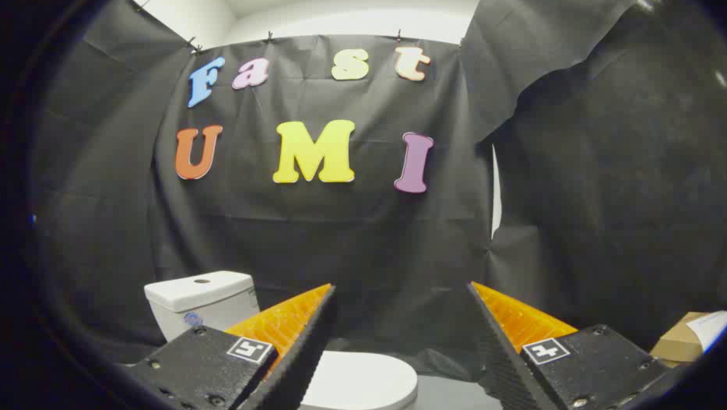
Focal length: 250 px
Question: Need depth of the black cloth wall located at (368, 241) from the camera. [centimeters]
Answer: roughly 115 cm

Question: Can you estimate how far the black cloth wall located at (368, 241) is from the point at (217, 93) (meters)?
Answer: roughly 1.28 m

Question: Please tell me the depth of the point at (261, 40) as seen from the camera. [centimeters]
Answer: roughly 121 cm

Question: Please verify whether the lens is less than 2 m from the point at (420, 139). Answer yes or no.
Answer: yes

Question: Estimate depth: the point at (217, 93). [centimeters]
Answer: roughly 118 cm

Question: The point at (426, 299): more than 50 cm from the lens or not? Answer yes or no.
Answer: yes

